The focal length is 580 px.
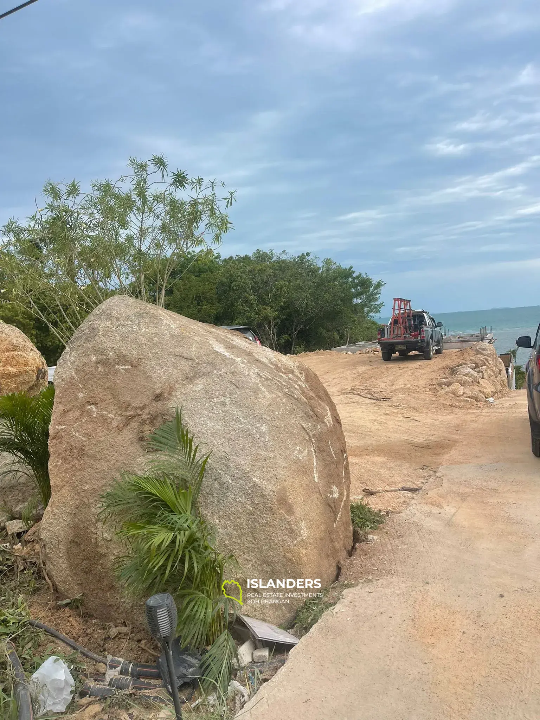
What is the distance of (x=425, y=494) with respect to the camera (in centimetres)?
673

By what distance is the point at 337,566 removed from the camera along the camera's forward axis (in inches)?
192

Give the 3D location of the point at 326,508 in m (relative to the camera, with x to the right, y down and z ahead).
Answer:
(0.47, 1.24, 4.81)

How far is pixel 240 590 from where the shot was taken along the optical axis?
429 centimetres

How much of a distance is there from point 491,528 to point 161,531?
333 centimetres

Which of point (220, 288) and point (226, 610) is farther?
point (220, 288)

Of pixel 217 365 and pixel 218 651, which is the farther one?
pixel 217 365

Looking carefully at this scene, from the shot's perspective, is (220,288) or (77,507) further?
(220,288)

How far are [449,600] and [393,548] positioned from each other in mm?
1041

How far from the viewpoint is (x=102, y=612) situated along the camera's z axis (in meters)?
4.57

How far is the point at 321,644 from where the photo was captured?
383 cm

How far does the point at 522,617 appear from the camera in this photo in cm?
391

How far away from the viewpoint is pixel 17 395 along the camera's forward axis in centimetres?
581

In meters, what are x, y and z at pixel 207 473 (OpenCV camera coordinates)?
(-0.49, 0.88, 4.46)

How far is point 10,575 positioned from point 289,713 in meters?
3.12

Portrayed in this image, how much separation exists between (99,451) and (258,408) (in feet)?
4.41

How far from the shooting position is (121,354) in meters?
5.00

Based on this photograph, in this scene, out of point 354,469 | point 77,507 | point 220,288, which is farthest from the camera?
point 220,288

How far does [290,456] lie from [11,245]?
9243 mm

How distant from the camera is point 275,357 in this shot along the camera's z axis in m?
5.60

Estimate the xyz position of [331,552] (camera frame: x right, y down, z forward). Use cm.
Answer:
(52, 161, 482)

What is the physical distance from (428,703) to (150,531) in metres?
1.95

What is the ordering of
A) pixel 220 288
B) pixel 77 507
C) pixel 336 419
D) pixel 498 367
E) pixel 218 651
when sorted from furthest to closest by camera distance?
pixel 220 288, pixel 498 367, pixel 336 419, pixel 77 507, pixel 218 651
